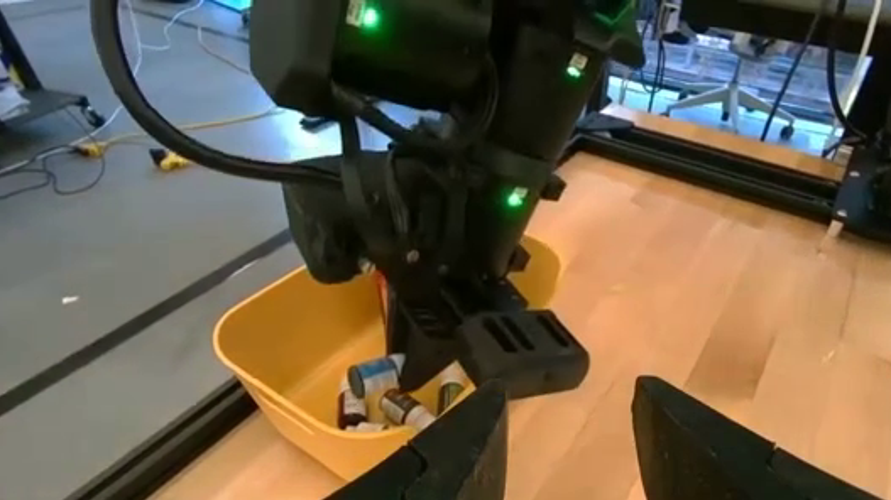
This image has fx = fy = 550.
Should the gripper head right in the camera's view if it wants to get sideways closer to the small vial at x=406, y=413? no
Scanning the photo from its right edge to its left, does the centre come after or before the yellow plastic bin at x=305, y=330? before
